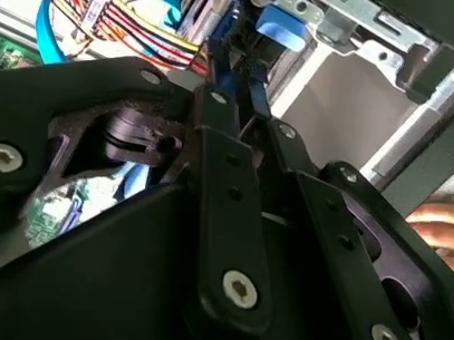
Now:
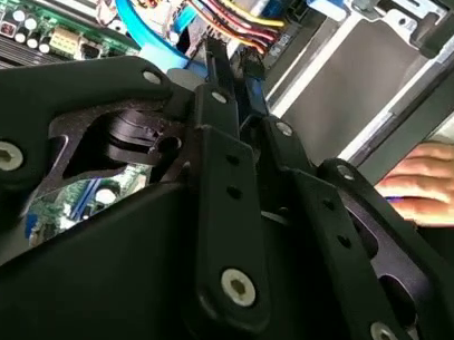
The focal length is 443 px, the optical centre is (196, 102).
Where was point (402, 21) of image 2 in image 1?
[382, 56]
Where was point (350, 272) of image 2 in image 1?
on the gripper
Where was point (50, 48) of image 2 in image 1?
hidden
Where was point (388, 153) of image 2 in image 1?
hidden
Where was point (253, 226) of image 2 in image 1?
on the gripper
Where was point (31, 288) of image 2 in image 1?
on the gripper
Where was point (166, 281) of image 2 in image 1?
on the gripper
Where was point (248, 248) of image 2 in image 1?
on the gripper
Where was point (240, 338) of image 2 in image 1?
on the gripper
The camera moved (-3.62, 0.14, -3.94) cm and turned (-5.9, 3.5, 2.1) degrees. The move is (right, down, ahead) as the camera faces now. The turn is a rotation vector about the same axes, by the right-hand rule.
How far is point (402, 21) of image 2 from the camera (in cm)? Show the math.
Same point in image 1: (382, 56)
Lens distortion: small
Without the rotation = (382, 56) rotated by (5.9, -3.5, -2.1) degrees = (351, 5)
Shift in x = 351 - 402 = -51 px
Pixels from centre = 351 - 196 = 155 px
Depth = (focal length * move right - pixels from centre * move ahead) / shift = (443 * (-3.62) - 155 * (-3.94)) / (-51) = (-1603.66 - (-610.7)) / (-51) = -992.96 / (-51) = 19.5 cm
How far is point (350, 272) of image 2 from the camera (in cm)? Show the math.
Same point in image 1: it moves with the camera, so can't triangulate
Depth: about 7.7 cm
